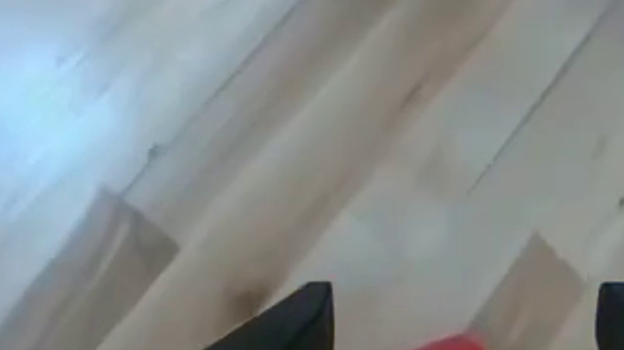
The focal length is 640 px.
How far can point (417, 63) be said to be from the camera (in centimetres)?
30.9

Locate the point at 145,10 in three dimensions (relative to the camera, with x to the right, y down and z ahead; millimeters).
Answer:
(-68, -69, 282)

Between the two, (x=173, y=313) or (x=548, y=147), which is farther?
(x=548, y=147)

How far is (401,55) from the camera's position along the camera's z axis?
0.307 metres

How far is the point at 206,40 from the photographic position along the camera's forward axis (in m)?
0.287

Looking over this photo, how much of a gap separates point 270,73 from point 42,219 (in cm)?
11.2

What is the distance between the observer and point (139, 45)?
11.05 inches

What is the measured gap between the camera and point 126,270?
0.276m

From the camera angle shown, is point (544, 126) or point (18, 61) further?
point (544, 126)

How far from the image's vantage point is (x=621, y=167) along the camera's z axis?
334 mm

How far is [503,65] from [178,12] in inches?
6.26

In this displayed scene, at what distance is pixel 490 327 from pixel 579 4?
0.594 feet

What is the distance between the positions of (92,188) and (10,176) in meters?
0.030

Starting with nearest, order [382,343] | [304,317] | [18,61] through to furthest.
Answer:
[304,317] → [18,61] → [382,343]

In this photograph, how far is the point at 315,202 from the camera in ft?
0.966

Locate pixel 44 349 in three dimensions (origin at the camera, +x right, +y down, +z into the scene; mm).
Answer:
(-106, 70, 267)

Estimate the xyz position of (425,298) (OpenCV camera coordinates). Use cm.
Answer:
(5.6, 6.1, 30.5)

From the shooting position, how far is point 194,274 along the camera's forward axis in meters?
0.281

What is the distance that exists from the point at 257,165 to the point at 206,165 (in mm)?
22

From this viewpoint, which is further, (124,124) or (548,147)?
(548,147)

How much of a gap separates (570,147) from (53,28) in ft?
0.822

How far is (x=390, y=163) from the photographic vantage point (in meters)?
0.304

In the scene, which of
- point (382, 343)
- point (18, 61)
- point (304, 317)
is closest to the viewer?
point (304, 317)
